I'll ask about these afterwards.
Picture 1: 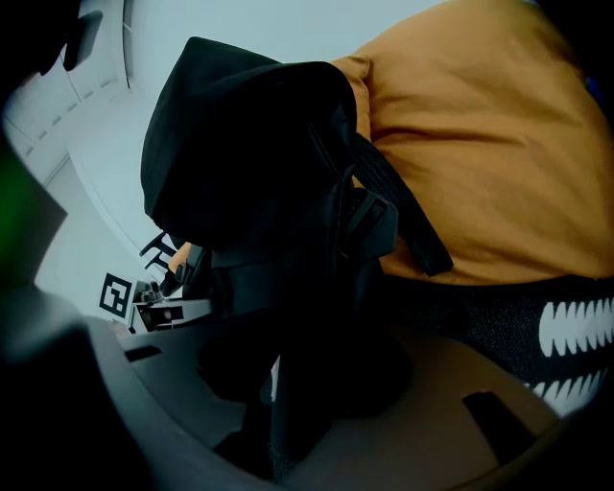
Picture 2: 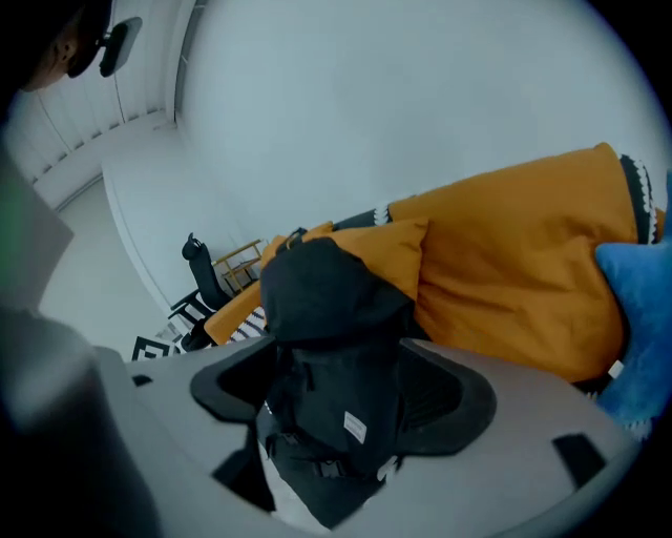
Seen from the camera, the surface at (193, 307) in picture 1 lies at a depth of 0.164 m.
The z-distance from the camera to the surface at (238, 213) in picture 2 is 1.124 m.
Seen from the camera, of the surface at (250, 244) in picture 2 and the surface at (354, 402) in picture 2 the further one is the surface at (250, 244) in picture 2.
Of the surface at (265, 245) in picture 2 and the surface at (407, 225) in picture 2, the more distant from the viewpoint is the surface at (265, 245) in picture 2.
